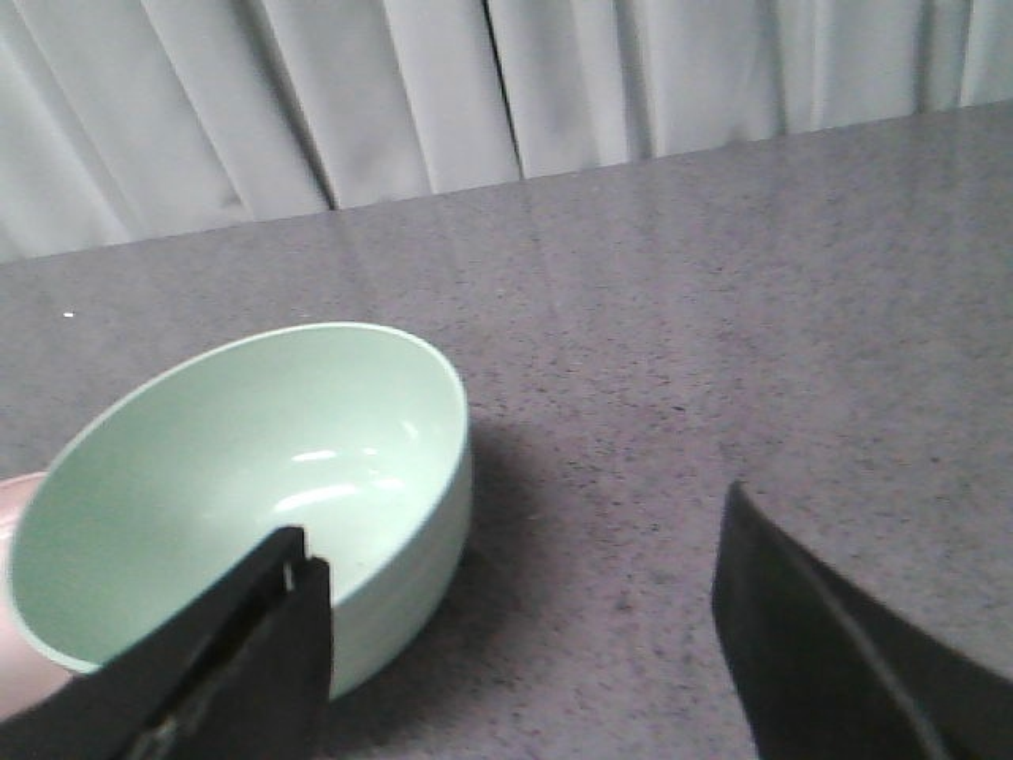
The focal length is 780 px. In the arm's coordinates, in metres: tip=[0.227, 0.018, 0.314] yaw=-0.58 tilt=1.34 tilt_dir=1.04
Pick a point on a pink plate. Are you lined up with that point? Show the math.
Pink plate: pixel (29, 676)
Going straight down, the gripper lands: below the picture
Offset right in the picture ≈ -0.289 m
Offset up in the picture ≈ 0.155 m
Picture right, in the arm's axes = (cos(yaw), sin(yaw)) = (cos(-0.58), sin(-0.58)) = (0.836, -0.548)
Picture up, in the arm's axes = (-sin(yaw), cos(yaw)) = (0.548, 0.836)
Move = offset right × picture right + offset up × picture up = -0.289 × (0.836, -0.548) + 0.155 × (0.548, 0.836) = (-0.157, 0.288) m
Goal = tip + move = (0.227, 0.018) + (-0.157, 0.288) = (0.070, 0.306) m
Distance to move = √((-0.157)² + 0.288²) = 0.328 m
Lined up (within 0.02 m)? 0.328 ≥ 0.02, so no
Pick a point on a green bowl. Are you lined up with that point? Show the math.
Green bowl: pixel (325, 428)
Going straight down, the gripper lands: below the picture
Offset right in the picture ≈ -0.139 m
Offset up in the picture ≈ 0.254 m
Picture right, in the arm's axes = (cos(yaw), sin(yaw)) = (cos(-0.58), sin(-0.58)) = (0.836, -0.548)
Picture up, in the arm's axes = (-sin(yaw), cos(yaw)) = (0.548, 0.836)
Move = offset right × picture right + offset up × picture up = -0.139 × (0.836, -0.548) + 0.254 × (0.548, 0.836) = (0.023, 0.289) m
Goal = tip + move = (0.227, 0.018) + (0.023, 0.289) = (0.250, 0.307) m
Distance to move = √(0.023² + 0.289²) = 0.290 m
Lined up (within 0.02 m)? 0.290 ≥ 0.02, so no
